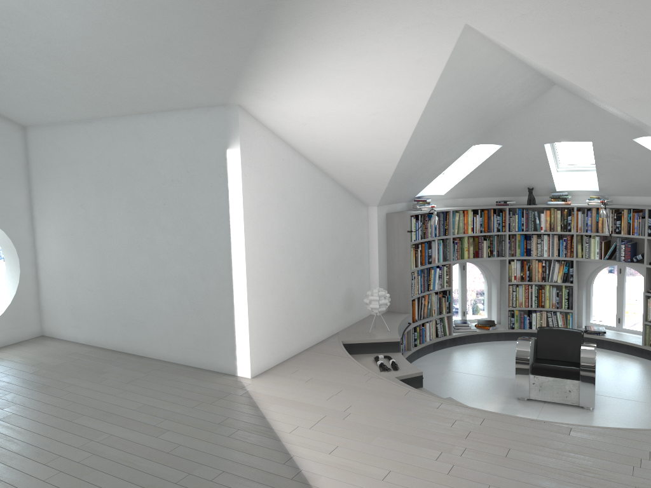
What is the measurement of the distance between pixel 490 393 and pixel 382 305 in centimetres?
162

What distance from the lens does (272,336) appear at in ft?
18.8

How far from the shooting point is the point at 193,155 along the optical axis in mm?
5527

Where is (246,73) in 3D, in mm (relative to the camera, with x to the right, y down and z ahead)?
(-639, -1252, 4587)

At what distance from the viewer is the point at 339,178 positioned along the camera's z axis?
6.64m

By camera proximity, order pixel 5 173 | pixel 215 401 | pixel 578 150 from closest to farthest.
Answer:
pixel 215 401
pixel 5 173
pixel 578 150

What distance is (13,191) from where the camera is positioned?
6794mm

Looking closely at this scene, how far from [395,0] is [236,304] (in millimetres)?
3209

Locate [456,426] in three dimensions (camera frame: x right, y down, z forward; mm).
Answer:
(1008, 1529, 4328)

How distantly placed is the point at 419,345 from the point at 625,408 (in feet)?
8.77

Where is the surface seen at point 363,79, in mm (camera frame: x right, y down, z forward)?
(297, -1140, 4356)

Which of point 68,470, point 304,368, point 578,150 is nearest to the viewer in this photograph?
point 68,470

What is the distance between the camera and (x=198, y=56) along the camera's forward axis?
14.7 feet

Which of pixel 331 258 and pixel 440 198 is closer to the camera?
pixel 331 258

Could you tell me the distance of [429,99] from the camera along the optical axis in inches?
176

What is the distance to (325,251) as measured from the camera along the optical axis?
660 centimetres

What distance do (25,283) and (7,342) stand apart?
73cm

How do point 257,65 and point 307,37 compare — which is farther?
point 257,65

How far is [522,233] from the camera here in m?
8.36

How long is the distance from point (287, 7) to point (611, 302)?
1151 inches

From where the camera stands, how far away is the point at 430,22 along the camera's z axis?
3533 mm

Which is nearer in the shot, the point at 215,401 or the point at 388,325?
the point at 215,401

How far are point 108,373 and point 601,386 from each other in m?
5.61
